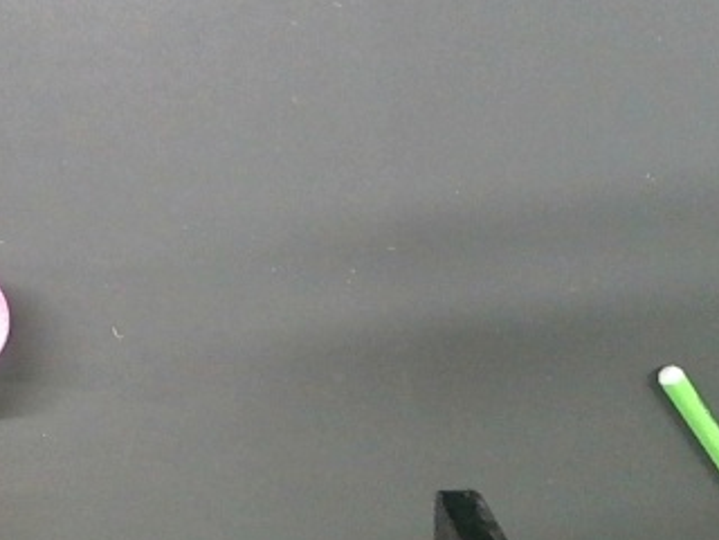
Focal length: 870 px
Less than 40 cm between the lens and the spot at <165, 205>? No
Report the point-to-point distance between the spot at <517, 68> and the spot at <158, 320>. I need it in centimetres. 27.2 cm
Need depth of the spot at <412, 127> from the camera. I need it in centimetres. 53.5 cm
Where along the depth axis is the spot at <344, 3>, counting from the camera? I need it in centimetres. 51.1 cm
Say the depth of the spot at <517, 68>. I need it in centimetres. 53.2 cm
